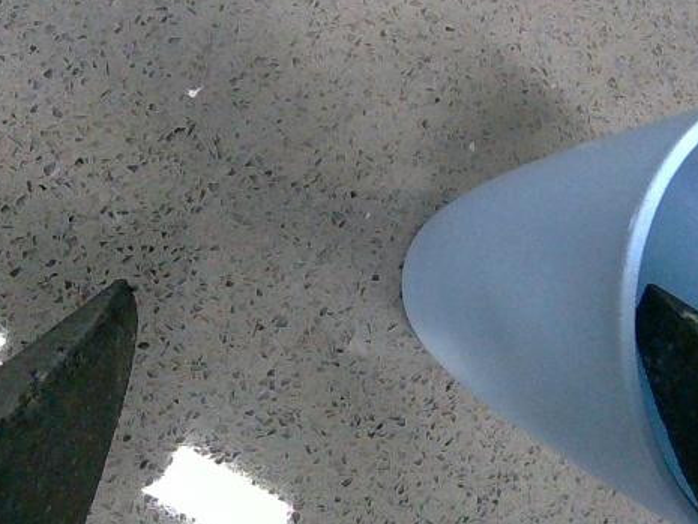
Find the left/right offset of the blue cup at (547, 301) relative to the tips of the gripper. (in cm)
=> right by 2.9
